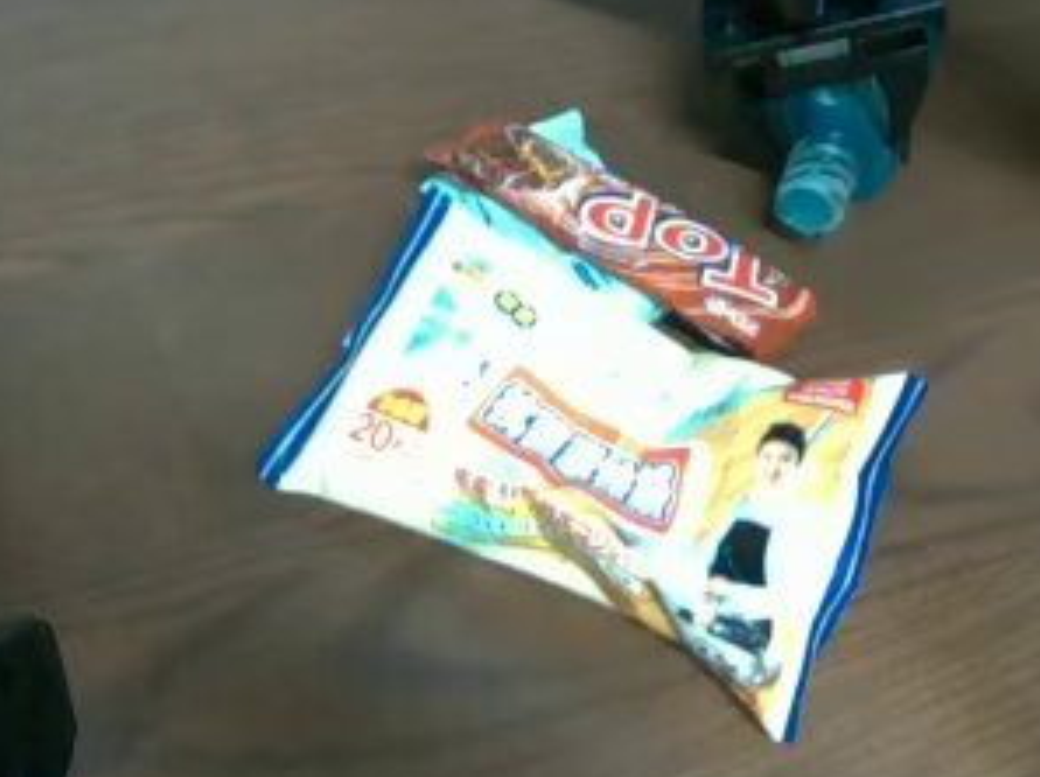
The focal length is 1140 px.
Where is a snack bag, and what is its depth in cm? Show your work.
Location: (635, 467)
Edge pixels: (365, 317), (860, 564)
Size in the image = √((860 - 365)² + (564 - 317)²) = 553 px
Physical size ≈ 20.5 cm
Distance = focal length × physical size / size in the image = 1140 × 20.5 / 553 = 42.3 cm
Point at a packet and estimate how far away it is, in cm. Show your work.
Location: (604, 215)
Edge pixels: (467, 135), (797, 335)
Size in the image = √((797 - 467)² + (335 - 135)²) = 386 px
Physical size ≈ 16.9 cm
Distance = focal length × physical size / size in the image = 1140 × 16.9 / 386 = 49.9 cm
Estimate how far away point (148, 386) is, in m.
0.47
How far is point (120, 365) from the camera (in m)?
0.47
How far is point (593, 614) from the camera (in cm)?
41.9
